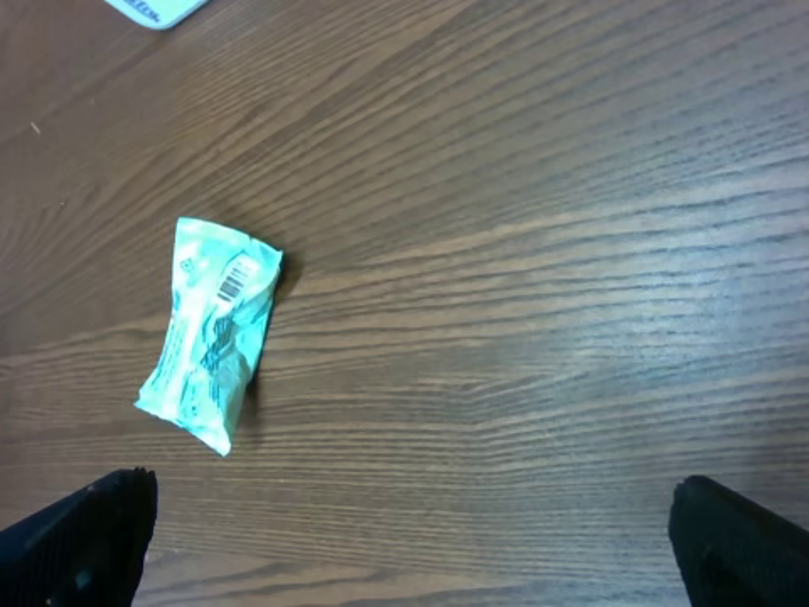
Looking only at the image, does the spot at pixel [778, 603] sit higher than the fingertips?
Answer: No.
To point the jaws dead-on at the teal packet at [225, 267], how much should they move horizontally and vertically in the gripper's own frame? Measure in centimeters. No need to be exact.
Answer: 11 centimeters left / 4 centimeters down.
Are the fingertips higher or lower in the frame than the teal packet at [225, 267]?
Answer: Lower.
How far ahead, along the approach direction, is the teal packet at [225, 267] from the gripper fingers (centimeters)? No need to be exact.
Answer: Approx. 22 centimeters.
